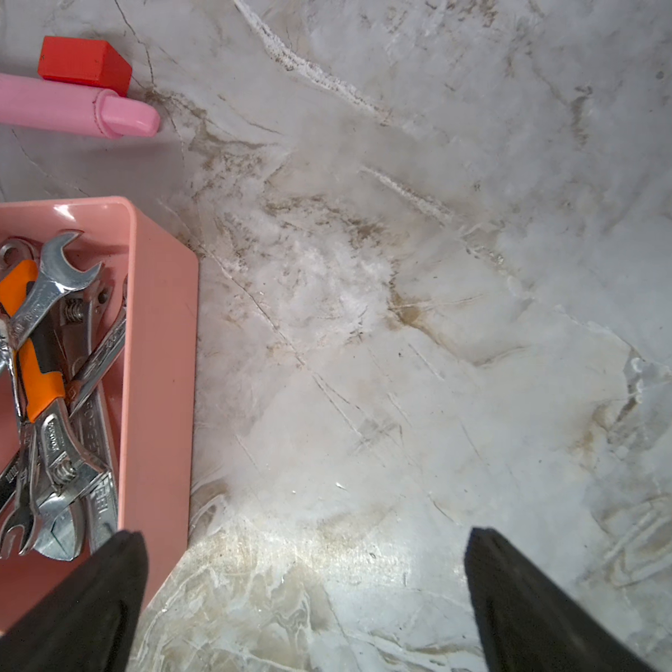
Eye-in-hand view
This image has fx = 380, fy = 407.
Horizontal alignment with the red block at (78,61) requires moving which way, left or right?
Pretty sure it's left.

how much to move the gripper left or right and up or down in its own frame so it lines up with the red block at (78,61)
You'd move 17.1 cm left and 13.1 cm up.

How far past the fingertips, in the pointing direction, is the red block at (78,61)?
26.6 cm from the fingertips.

